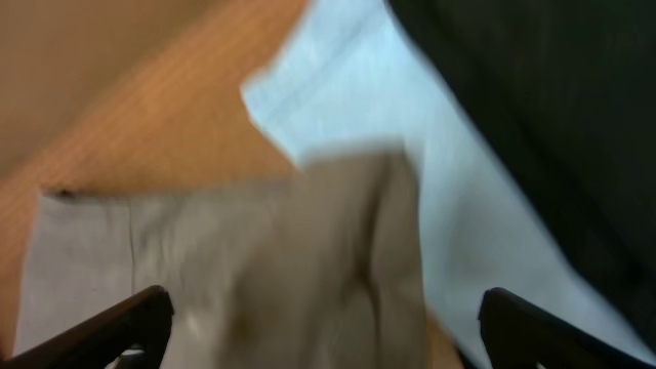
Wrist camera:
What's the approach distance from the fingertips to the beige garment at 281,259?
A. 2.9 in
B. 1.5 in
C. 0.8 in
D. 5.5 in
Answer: A
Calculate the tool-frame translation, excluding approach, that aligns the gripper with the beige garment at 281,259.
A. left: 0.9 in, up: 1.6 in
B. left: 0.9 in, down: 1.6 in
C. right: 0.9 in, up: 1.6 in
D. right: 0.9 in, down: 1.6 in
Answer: B
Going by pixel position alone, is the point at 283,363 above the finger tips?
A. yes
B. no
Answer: B
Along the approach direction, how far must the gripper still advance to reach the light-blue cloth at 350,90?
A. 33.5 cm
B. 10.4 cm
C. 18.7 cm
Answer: B
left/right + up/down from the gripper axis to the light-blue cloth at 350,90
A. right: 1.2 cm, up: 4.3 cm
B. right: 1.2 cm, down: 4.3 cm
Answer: A
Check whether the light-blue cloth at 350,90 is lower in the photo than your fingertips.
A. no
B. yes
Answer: A
